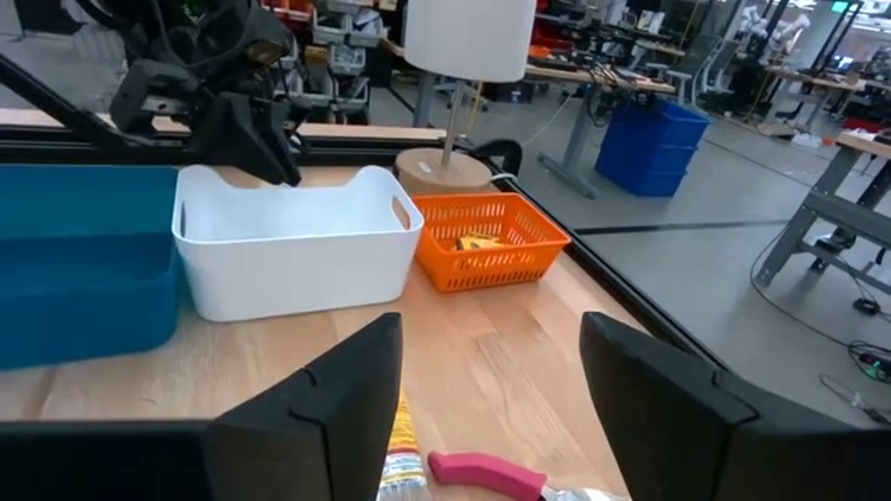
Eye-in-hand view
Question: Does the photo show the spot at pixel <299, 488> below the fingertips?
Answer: Yes.

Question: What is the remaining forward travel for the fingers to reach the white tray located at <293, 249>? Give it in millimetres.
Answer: 225 millimetres forward.

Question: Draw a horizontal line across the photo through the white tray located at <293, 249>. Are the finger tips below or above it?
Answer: The finger tips appear below the white tray located at <293, 249> in the photo.

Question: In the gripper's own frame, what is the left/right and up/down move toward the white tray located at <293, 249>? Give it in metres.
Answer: Move 0.13 metres to the left and 0.06 metres down.

